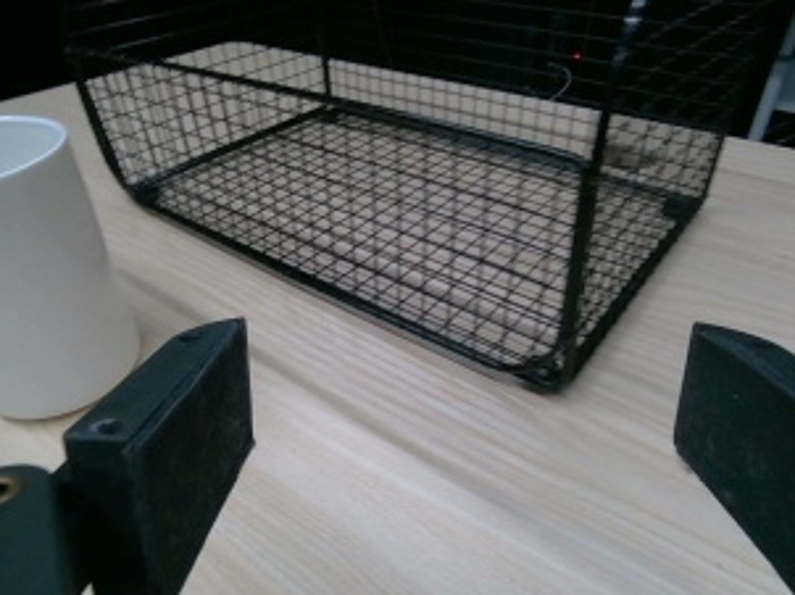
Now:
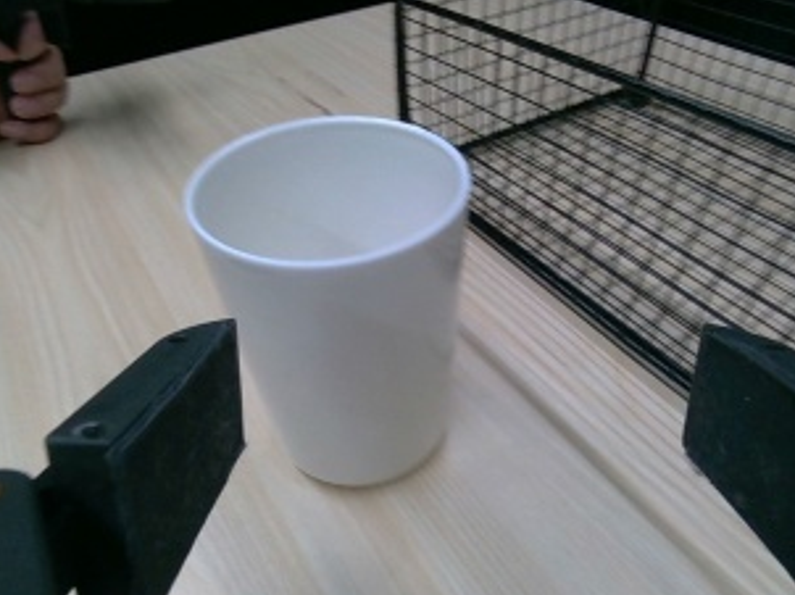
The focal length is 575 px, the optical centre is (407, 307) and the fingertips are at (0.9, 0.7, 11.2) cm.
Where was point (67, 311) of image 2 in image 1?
out of view
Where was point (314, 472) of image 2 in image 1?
[15, 414]
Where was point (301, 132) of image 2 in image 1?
out of view
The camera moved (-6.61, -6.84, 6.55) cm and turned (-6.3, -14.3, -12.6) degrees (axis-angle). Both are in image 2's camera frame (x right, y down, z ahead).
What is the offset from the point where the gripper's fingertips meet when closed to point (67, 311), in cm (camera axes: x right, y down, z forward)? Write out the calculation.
In image 1: out of view, so can't triangulate
Depth ≈ 26.5 cm
Right of the camera = (x − centre x) × depth / focal length = (67 − 407) × 26.5 / 575 = -15.7 cm
Down from the camera = (y − centre y) × depth / focal length = (311 − 307) × 26.5 / 575 = 0.2 cm
From the fingertips = (right, down, depth) − fingertips = (-15.7, 0.2, 26.5) − (0.9, 0.7, 11.2) = (-16.6, -0.5, 15.3) cm
Would the fingertips close on that exact spot? no
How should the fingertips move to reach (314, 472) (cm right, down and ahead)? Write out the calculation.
In image 1: (15, 414)
Lens distortion: small
Corrected for the turn = (15, 414) rotated by (6.3, 14.3, 12.6) degrees = (194, 279)
Parallax in y = 279 − 472 = -193 px
Pixels from centre = 279 − 307 = -28 px
Depth = (focal length × move down − pixels from centre × move ahead) / parallax = (575 × (-6.84) − (-28) × 6.55) / (-193) = (-3933 − (-183.4)) / (-193) = -3749.6 / (-193) = 19.4 cm
Right of the camera = (x − centre x) × depth / focal length = (314 − 407) × 19.4 / 575 = -3.1 cm
Down from the camera = (y − centre y) × depth / focal length = (472 − 307) × 19.4 / 575 = 5.6 cm
From the fingertips = (right, down, depth) − fingertips = (-3.1, 5.6, 19.4) − (0.9, 0.7, 11.2) = (-4.0, 4.9, 8.2) cm
Would the fingertips close on that exact spot? no
